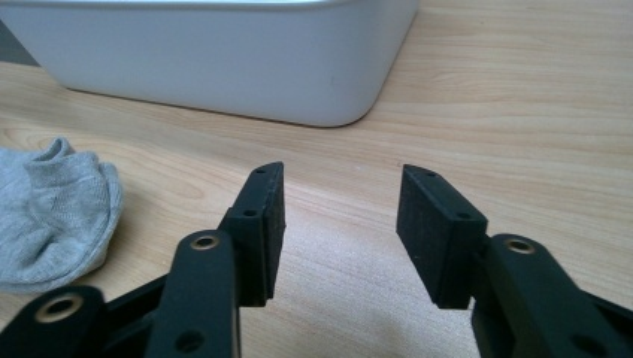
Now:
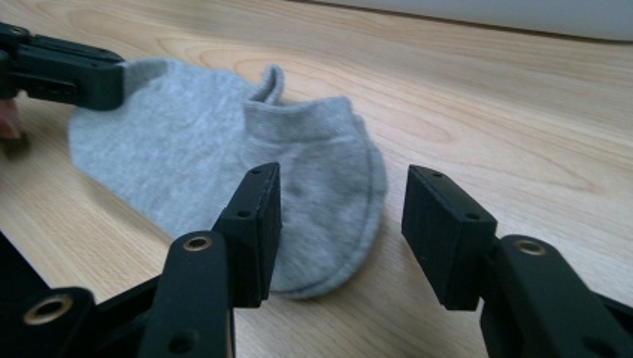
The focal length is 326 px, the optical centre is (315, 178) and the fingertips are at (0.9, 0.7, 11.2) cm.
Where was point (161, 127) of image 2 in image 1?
out of view
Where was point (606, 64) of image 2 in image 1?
[312, 141]
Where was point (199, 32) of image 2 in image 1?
[45, 123]
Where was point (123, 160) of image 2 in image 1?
out of view
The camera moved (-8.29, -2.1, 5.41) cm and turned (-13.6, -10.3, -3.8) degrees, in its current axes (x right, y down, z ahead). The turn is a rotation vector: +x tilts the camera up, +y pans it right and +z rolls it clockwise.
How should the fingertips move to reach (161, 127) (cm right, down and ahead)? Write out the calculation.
Match in image 1: out of view, so can't triangulate
Estimated depth ≈ 15.4 cm
Right of the camera = (x - centre x) × depth / focal length = (161 - 315) × 15.4 / 326 = -7.3 cm
Down from the camera = (y - centre y) × depth / focal length = (127 - 178) × 15.4 / 326 = -2.4 cm
From the fingertips = (right, down, depth) - fingertips = (-7.3, -2.4, 15.4) - (0.9, 0.7, 11.2) = (-8.2, -3.1, 4.2) cm
Would closing now pinch that exact spot? no
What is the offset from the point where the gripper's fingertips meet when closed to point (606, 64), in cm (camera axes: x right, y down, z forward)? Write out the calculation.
Match in image 1: (312, 141)
Lens distortion: small
With the camera's turn undone = (312, 141) rotated by (13.6, 10.3, 3.8) degrees = (378, 59)
Shift in x = 378 - 606 = -228 px
Pixels from centre = 378 - 315 = 63 px
Depth = (focal length × move right - pixels from centre × move ahead) / shift = (326 × (-8.29) - 63 × 5.41) / (-228) = (-2702.54 - 340.83) / (-228) = -3043.37 / (-228) = 13.3 cm
Right of the camera = (x - centre x) × depth / focal length = (606 - 315) × 13.3 / 326 = 11.9 cm
Down from the camera = (y - centre y) × depth / focal length = (64 - 178) × 13.3 / 326 = -4.7 cm
From the fingertips = (right, down, depth) - fingertips = (11.9, -4.7, 13.3) - (0.9, 0.7, 11.2) = (11.0, -5.4, 2.1) cm
Would closing now pinch that exact spot? no
